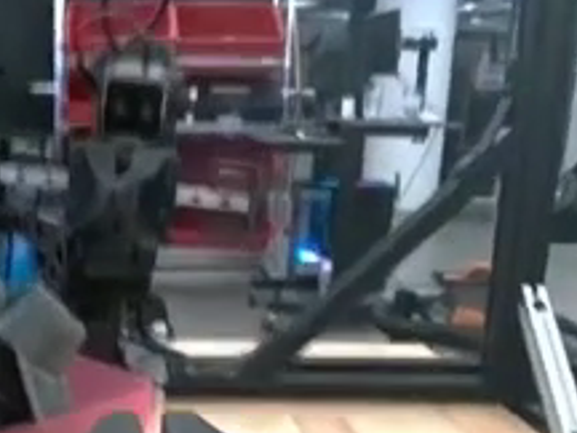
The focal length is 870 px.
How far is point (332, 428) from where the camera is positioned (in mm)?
713

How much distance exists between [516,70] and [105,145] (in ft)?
1.230

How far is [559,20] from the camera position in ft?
2.524

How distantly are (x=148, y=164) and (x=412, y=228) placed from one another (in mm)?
288

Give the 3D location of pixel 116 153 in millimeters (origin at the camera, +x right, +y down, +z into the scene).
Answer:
(-113, -42, 565)

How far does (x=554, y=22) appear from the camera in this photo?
0.769 m

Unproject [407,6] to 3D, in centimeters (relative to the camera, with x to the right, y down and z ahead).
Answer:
(50.7, -95.5, 434.5)

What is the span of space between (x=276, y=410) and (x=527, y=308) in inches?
8.84

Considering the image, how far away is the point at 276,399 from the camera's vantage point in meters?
0.773

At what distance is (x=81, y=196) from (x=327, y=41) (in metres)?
3.691

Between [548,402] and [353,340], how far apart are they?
0.681 ft

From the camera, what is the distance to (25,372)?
0.494 meters

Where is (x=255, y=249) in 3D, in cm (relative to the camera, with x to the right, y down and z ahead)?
(-17.0, 15.7, 411.3)

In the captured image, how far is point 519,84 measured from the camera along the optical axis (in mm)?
778

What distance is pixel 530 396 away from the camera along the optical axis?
79.0cm

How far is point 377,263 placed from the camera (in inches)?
30.70

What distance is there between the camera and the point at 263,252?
4115 millimetres
